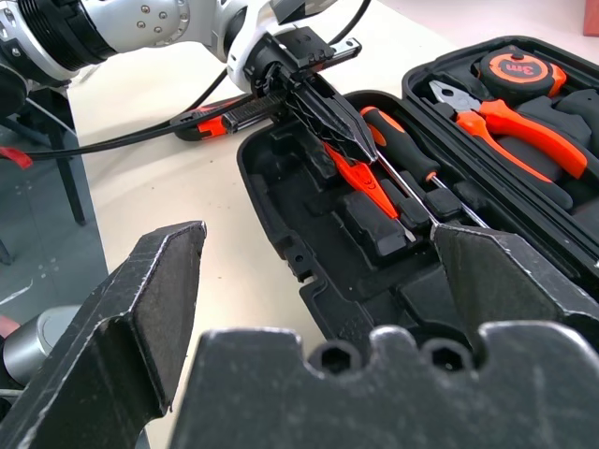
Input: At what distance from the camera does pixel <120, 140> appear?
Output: 337 millimetres
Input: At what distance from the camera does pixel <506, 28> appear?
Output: 405 millimetres
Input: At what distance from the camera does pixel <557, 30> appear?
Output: 391 millimetres
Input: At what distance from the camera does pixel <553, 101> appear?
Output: 289 millimetres
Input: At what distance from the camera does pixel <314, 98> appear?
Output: 243 millimetres
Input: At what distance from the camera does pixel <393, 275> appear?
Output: 224 millimetres
